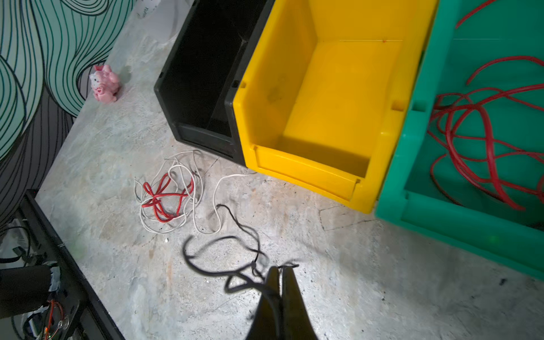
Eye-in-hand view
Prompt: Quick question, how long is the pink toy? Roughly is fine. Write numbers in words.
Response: three inches

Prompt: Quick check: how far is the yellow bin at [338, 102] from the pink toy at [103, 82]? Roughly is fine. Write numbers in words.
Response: eighteen inches

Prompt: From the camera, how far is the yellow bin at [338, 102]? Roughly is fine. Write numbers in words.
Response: eight inches

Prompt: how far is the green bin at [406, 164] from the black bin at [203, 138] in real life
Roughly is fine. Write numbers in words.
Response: eight inches

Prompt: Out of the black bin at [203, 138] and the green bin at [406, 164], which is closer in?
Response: the green bin

